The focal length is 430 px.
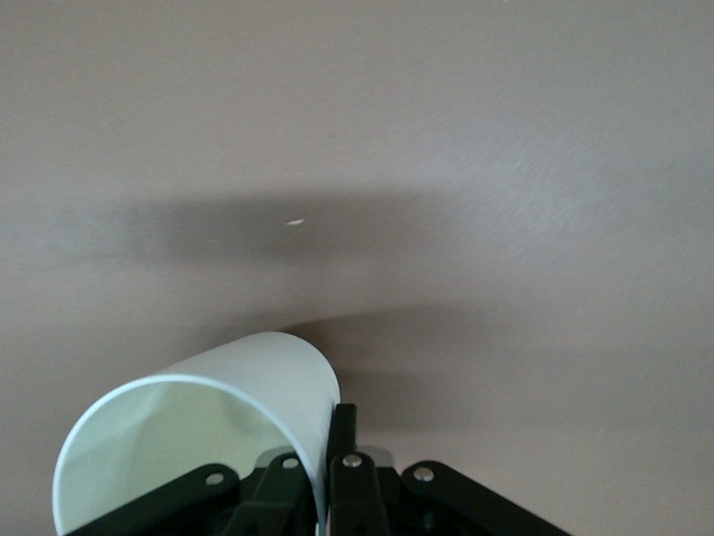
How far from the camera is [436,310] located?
0.191m

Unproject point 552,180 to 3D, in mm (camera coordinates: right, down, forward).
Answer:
(81, -37, 180)

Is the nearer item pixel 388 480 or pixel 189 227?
pixel 388 480

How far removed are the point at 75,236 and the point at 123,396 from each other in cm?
11.8

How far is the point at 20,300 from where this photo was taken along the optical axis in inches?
8.21

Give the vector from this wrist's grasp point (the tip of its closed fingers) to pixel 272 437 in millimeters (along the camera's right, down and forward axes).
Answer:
(-28, 14, 27)

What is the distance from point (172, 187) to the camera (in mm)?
195

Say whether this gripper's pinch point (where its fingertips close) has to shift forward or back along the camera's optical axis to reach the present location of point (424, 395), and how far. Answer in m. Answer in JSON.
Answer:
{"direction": "forward", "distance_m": 0.032}

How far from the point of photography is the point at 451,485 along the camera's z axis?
10.4 centimetres

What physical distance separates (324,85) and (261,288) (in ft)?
0.305

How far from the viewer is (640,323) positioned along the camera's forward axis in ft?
0.602

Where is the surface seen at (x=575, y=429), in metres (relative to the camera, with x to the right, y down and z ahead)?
(0.096, 0.071, 0.192)

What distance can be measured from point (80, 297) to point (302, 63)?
0.151 meters

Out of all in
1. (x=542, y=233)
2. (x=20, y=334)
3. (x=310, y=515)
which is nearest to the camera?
(x=310, y=515)

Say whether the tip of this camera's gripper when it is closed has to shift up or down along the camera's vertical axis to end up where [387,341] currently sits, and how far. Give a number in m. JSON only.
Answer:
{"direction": "up", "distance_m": 0.028}

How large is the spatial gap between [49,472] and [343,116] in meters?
0.229

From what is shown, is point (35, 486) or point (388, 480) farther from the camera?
point (35, 486)

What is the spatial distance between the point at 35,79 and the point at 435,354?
0.220 meters

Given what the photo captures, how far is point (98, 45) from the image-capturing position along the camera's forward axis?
0.190 metres

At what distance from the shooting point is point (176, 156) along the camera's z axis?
7.61 inches

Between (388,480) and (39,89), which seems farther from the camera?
(39,89)

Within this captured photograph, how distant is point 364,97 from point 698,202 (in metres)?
0.145

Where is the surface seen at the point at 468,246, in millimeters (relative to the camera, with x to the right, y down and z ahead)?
(47, -10, 186)

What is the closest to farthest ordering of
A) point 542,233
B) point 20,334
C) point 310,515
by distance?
1. point 310,515
2. point 542,233
3. point 20,334

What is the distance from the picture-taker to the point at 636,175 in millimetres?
177

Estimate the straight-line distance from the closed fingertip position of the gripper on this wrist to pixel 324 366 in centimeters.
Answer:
2.8

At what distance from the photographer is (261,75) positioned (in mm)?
186
